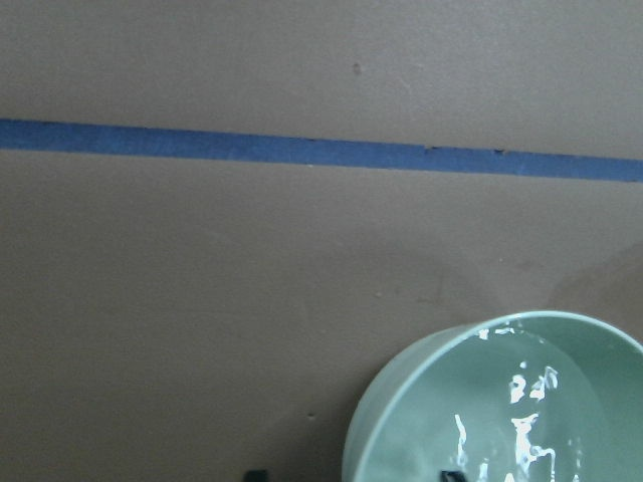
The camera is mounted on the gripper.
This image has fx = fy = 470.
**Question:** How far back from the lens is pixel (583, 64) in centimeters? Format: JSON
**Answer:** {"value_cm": 19.5}

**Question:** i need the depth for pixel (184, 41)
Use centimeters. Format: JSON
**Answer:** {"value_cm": 16.0}

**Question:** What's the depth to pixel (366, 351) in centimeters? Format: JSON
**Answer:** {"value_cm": 17.1}

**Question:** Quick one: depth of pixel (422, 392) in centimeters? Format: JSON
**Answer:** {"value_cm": 16.4}

